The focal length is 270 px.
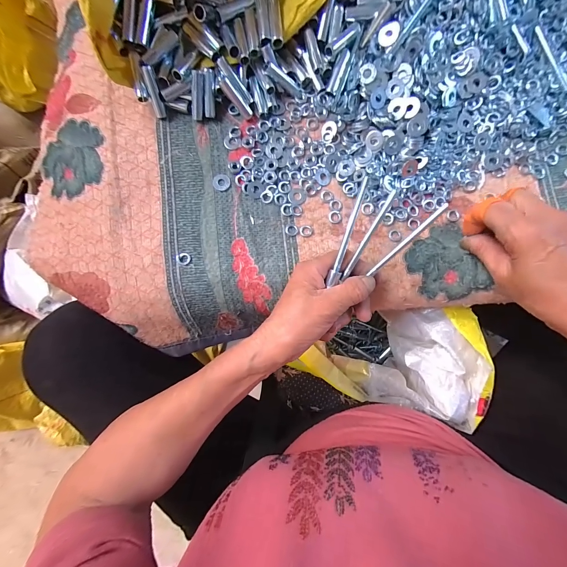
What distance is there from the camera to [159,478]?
23.8cm

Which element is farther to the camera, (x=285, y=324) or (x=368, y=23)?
(x=368, y=23)

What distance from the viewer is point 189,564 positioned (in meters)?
0.172

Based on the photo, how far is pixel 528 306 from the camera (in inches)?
9.40

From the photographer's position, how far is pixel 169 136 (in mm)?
292

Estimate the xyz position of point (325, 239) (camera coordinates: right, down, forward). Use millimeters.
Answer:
(46, -47, 292)

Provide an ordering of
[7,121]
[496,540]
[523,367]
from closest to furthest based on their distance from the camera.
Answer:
1. [496,540]
2. [523,367]
3. [7,121]

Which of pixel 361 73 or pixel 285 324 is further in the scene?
pixel 361 73

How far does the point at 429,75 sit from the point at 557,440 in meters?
0.454

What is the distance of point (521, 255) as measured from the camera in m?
0.222

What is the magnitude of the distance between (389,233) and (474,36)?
0.205 m

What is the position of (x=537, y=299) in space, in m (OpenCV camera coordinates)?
(0.213, 0.014, 0.228)

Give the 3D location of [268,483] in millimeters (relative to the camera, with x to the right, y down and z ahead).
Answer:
(-13, 164, 220)

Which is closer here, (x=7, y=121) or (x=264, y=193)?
(x=264, y=193)

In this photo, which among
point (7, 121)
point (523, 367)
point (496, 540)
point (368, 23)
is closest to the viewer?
point (496, 540)

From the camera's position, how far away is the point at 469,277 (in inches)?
11.33

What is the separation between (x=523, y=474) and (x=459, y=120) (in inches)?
17.32

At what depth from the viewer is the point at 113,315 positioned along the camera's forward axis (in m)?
0.284

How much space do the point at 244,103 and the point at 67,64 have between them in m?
0.210

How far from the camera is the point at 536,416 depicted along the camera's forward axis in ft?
1.173

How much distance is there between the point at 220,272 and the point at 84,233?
0.147 metres

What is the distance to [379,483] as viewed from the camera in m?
0.219

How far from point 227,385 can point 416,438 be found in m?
0.216
